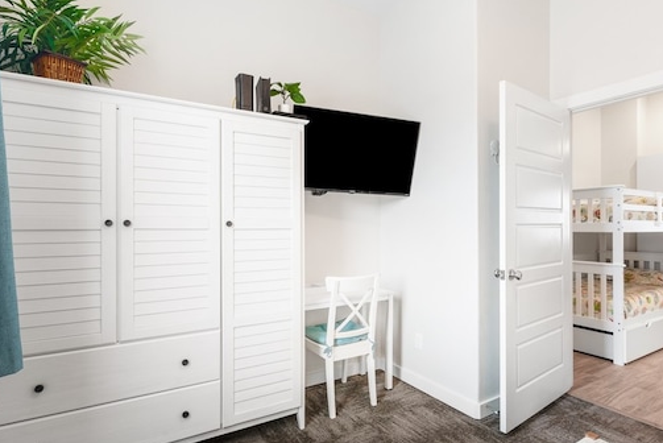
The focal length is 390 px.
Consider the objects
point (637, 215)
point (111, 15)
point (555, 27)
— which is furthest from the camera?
point (637, 215)

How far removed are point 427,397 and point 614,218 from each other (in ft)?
7.76

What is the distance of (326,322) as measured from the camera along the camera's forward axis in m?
2.90

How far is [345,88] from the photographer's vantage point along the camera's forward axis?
3104 millimetres

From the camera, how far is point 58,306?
1.65m

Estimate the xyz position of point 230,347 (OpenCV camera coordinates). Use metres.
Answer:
(-0.53, 0.66, 2.01)

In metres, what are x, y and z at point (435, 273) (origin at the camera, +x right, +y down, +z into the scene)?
(0.72, 0.36, 2.68)

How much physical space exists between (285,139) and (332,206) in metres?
0.88

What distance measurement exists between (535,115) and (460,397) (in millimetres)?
1832

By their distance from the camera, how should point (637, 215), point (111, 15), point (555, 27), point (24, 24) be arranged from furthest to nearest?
point (637, 215)
point (555, 27)
point (111, 15)
point (24, 24)

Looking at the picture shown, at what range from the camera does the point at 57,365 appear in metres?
1.64

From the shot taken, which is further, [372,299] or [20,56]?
[372,299]

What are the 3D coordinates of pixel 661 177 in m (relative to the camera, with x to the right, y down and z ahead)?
(3.99, -0.53, 4.75)

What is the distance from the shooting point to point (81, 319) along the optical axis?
1689 mm

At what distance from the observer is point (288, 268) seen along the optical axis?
2.20 meters

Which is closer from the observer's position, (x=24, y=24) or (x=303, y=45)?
(x=24, y=24)

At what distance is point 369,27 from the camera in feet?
10.7

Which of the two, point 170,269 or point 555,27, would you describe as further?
point 555,27

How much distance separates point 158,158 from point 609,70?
274cm

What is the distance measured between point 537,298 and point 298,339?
1.48 metres

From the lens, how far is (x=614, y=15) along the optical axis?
97.8 inches

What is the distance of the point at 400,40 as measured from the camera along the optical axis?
306 cm

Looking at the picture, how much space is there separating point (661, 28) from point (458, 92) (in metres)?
1.14
